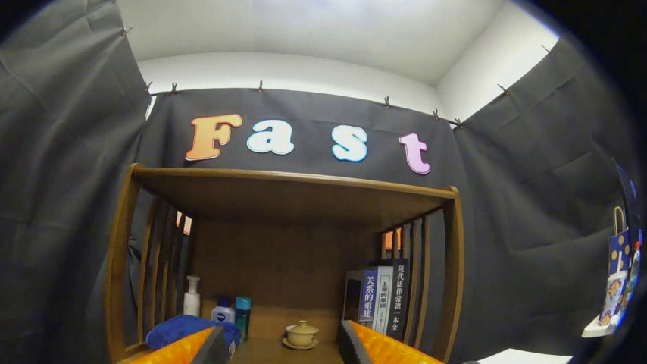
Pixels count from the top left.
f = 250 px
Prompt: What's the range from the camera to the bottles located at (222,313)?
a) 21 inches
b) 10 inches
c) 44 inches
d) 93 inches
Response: a

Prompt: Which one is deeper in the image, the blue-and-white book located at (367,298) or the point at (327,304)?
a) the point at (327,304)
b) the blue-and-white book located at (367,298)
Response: a

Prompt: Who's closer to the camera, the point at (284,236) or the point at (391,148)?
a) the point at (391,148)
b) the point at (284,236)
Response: b

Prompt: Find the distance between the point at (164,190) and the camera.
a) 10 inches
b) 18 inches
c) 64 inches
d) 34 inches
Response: b

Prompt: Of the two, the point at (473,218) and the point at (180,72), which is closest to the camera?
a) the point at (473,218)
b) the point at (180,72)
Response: a

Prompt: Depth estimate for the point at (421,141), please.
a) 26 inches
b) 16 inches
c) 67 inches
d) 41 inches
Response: c

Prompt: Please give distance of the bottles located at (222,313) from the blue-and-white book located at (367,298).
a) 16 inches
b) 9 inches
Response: a

